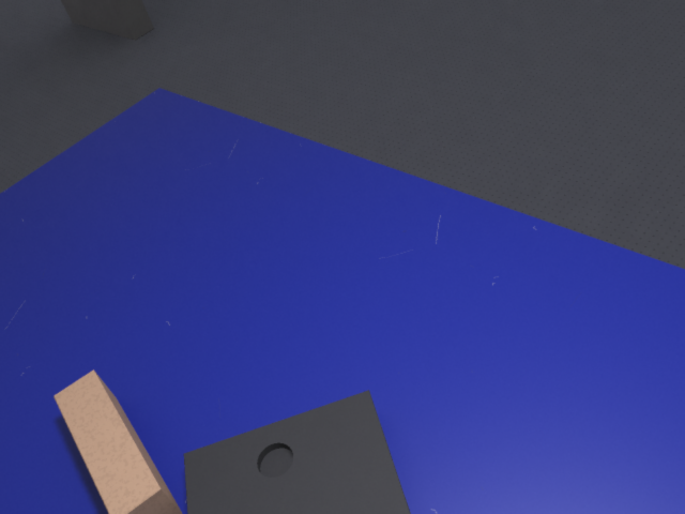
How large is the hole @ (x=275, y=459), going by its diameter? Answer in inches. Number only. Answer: 1.1
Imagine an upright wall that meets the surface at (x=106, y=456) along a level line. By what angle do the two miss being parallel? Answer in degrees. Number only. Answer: 90
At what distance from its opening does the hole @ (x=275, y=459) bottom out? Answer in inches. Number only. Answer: 0.3
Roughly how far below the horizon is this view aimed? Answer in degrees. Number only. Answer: 42
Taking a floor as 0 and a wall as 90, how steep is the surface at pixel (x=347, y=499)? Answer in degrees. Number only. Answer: 0
